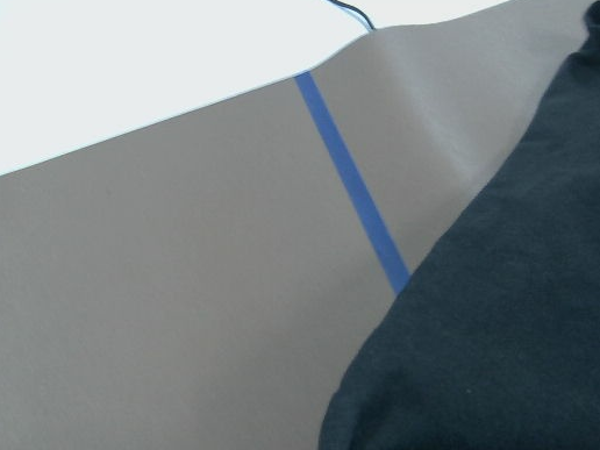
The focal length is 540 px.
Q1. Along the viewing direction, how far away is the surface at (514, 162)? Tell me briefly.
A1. Close to 27.3 centimetres.

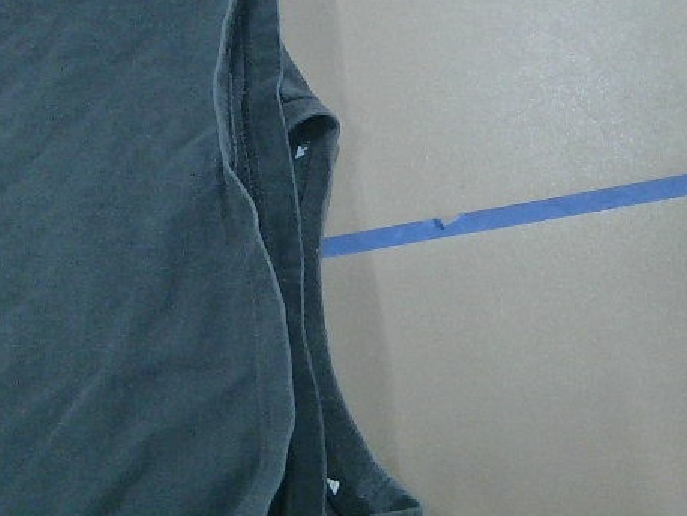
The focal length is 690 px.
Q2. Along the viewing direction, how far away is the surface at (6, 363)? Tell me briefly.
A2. Close to 31.9 centimetres.

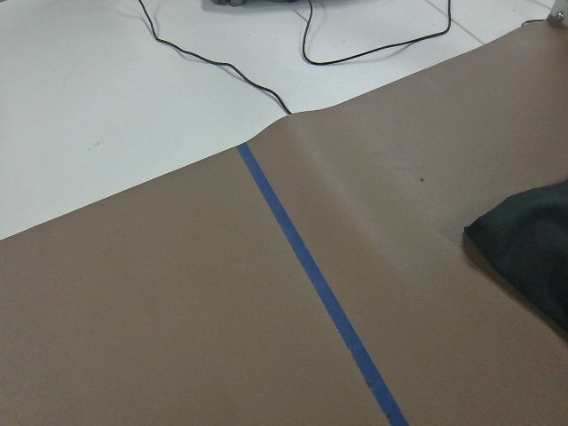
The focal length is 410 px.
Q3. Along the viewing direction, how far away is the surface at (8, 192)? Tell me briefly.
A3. Close to 51.9 centimetres.

